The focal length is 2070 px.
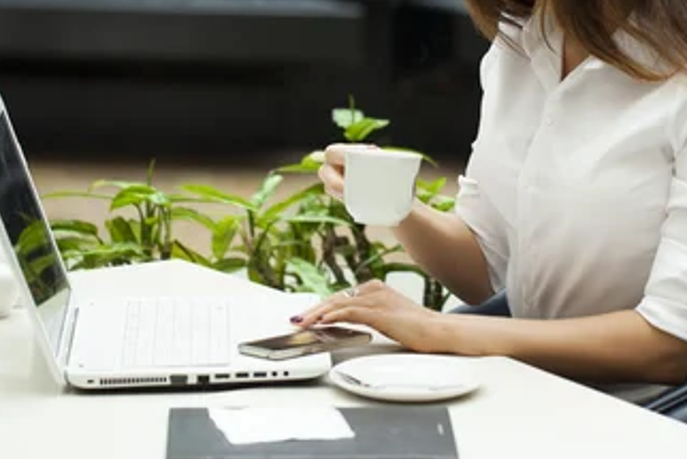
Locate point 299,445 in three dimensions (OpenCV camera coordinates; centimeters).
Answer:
(-4, 19, 186)

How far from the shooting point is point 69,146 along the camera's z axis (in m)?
6.79

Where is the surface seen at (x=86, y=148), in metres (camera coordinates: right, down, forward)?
(-0.83, -0.26, 6.78)

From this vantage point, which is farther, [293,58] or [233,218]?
[293,58]

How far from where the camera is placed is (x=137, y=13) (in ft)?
21.3

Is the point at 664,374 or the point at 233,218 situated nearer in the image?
the point at 664,374

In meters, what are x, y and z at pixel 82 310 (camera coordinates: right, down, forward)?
(-0.30, 0.09, 2.40)

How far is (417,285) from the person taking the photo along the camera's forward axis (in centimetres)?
375

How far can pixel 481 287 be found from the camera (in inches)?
108

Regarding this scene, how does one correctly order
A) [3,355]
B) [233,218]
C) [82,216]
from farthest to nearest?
1. [82,216]
2. [233,218]
3. [3,355]

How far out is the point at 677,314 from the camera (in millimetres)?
2292

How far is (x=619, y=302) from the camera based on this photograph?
8.07 feet

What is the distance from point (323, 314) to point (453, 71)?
14.4ft

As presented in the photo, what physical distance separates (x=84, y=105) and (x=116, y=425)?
4.93m

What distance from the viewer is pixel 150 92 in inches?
267

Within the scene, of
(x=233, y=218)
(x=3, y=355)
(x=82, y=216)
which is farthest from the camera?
(x=82, y=216)

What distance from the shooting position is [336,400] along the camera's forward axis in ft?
6.73

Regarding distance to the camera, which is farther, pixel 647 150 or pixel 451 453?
pixel 647 150

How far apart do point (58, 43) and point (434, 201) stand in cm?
320

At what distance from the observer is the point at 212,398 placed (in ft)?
6.78

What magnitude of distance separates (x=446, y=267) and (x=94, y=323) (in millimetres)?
567

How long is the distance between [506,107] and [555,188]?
211 millimetres

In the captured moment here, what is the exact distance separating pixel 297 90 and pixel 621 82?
4246 millimetres
